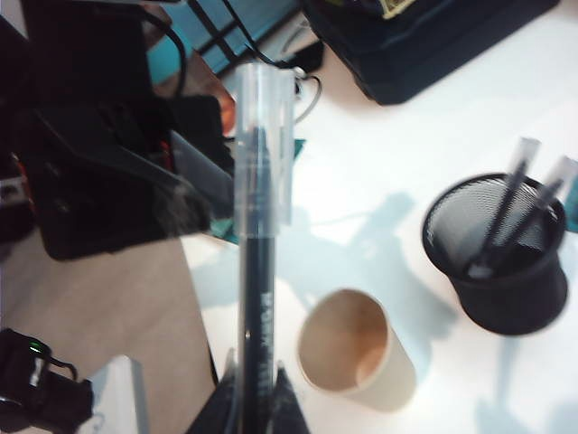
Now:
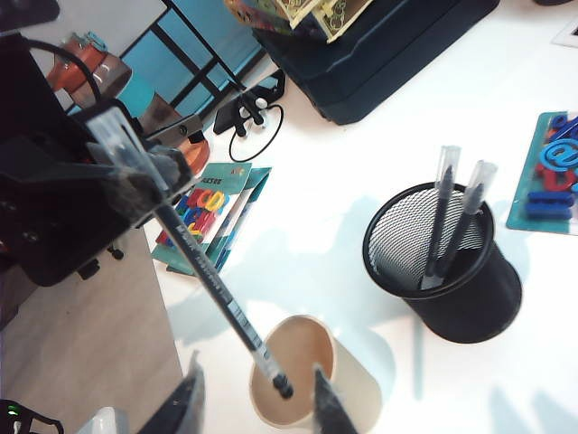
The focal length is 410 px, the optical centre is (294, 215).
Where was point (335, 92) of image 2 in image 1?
[386, 71]
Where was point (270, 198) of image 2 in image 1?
[303, 171]
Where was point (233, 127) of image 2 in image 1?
hidden
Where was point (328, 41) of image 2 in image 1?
[384, 16]
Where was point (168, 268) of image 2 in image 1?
hidden
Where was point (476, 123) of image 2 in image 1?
[531, 119]
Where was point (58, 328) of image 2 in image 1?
[51, 275]
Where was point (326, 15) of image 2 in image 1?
out of view
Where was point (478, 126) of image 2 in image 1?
[532, 122]
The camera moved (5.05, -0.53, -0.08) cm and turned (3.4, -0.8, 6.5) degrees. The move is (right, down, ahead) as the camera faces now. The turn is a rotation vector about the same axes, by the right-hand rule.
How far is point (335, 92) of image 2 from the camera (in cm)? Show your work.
Match in image 1: (386, 71)
Lens distortion: small
Without the rotation = (386, 71) rotated by (-3.4, 0.8, -6.5) degrees = (375, 88)
Shift in x = 375 − 335 = 40 px
Pixels from centre = 375 − 294 = 81 px
Depth = (focal length × move right − pixels from centre × move ahead) / shift = (410 × 5.05 − 81 × (-0.08)) / 40 = (2070.5 − (-6.48)) / 40 = 2076.98 / 40 = 51.9 cm
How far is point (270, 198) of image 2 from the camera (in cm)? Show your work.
Match in image 1: (303, 171)
Lens distortion: small
Without the rotation = (303, 171) rotated by (-3.4, 0.8, -6.5) degrees = (305, 194)
Shift in x = 305 − 270 = 35 px
Pixels from centre = 305 − 294 = 11 px
Depth = (focal length × move right − pixels from centre × move ahead) / shift = (410 × 5.05 − 11 × (-0.08)) / 35 = (2070.5 − (-0.88)) / 35 = 2071.38 / 35 = 59.2 cm
